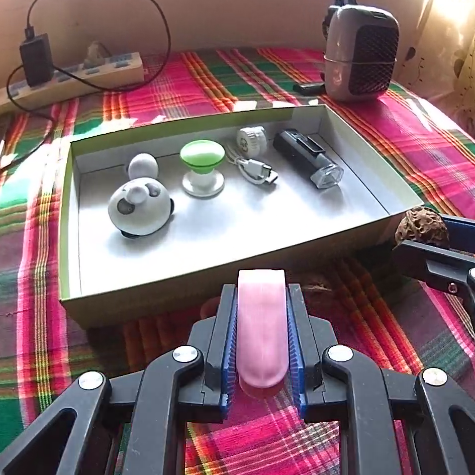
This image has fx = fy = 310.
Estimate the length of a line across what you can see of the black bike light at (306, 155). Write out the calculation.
Physical size ≈ 6.8 cm
Opposite edges: (282, 131), (336, 185)
Size in pixels = √((336 - 282)² + (185 - 131)²) = 76 px
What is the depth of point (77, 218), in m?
0.20
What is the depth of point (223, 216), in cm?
22.2
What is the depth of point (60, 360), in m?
0.14
